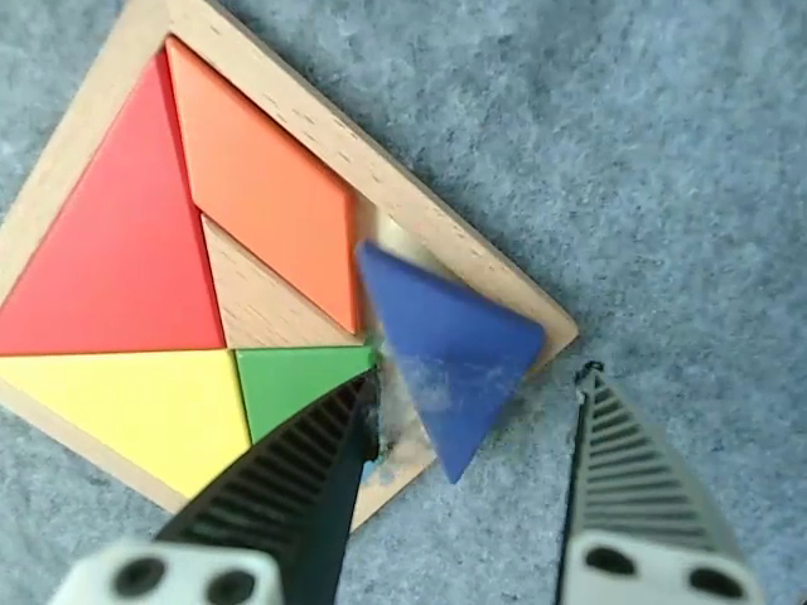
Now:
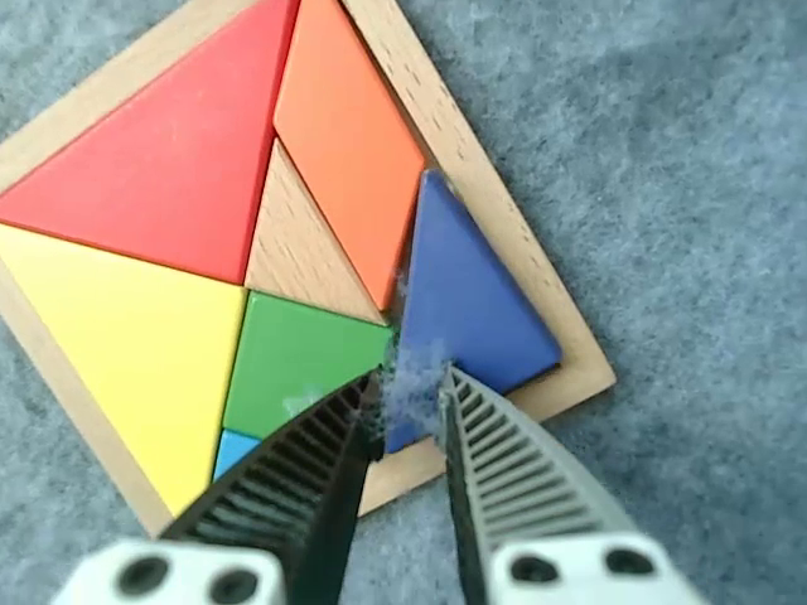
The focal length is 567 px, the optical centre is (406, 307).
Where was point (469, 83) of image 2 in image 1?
[363, 98]
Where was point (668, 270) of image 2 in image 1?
[603, 215]
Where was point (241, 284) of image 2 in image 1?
[224, 347]
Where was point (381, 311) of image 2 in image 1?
[354, 335]
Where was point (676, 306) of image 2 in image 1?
[618, 245]
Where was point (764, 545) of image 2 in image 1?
[744, 416]
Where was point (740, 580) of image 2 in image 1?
[729, 448]
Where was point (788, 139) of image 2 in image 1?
[687, 58]
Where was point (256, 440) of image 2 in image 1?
hidden
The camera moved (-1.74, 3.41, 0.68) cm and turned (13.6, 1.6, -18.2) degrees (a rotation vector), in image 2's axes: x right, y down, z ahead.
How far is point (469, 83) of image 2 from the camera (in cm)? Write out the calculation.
Match in image 1: (363, 98)
Lens distortion: small
Corrected for the turn = (363, 98) rotated by (-13.6, -1.6, 18.2) degrees = (393, 234)
Shift in y = 234 − 83 = 151 px
Pixels from centre = 234 − 307 = -73 px
Depth = (focal length × move down − pixels from centre × move ahead) ÷ shift = (567 × 3.41 − (-73) × 0.68) ÷ 151 = (1933.47 − (-49.64)) ÷ 151 = 1983.11 ÷ 151 = 13.1 cm
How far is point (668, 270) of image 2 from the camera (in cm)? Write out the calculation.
Match in image 1: (603, 215)
Lens distortion: small
Corrected for the turn = (603, 215) rotated by (-13.6, -1.6, 18.2) degrees = (584, 412)
Shift in y = 412 − 270 = 142 px
Pixels from centre = 412 − 307 = 105 px
Depth = (focal length × move down − pixels from centre × move ahead) ÷ shift = (567 × 3.41 − 105 × 0.68) ÷ 142 = (1933.47 − 71.4) ÷ 142 = 1862.07 ÷ 142 = 13.1 cm
